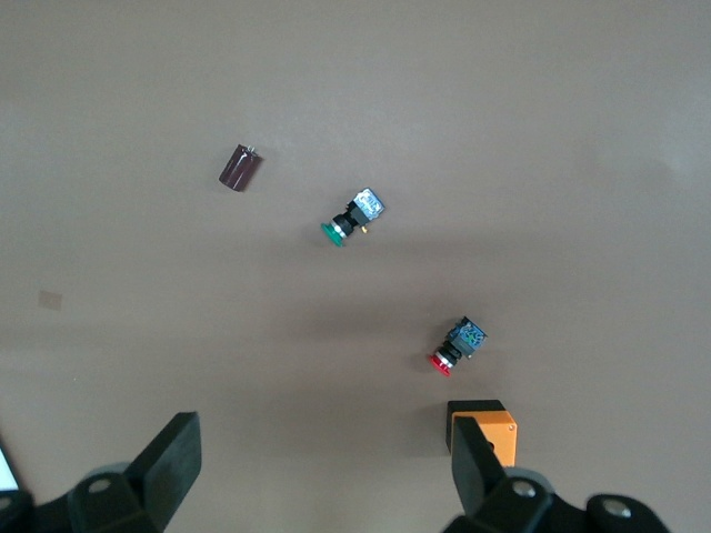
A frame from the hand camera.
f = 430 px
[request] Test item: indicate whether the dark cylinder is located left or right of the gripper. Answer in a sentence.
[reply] I'd say left.
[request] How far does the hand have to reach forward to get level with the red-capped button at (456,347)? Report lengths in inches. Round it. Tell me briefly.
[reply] Roughly 16 inches ahead of the tips.
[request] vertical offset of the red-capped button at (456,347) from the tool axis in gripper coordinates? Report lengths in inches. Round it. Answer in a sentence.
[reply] The up/down move of the end effector in its own frame that lines it up with the red-capped button at (456,347) is 4 inches down.
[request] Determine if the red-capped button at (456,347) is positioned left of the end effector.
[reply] nope
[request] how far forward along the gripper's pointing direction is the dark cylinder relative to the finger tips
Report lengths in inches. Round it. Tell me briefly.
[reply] 15 inches in the pointing direction.
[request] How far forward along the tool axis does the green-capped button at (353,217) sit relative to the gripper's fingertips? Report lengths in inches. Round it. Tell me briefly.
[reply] 15 inches along the approach axis.
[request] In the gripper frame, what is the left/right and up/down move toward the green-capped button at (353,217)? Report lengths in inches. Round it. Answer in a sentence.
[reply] I'd say 0 inches to the right and 3 inches up.
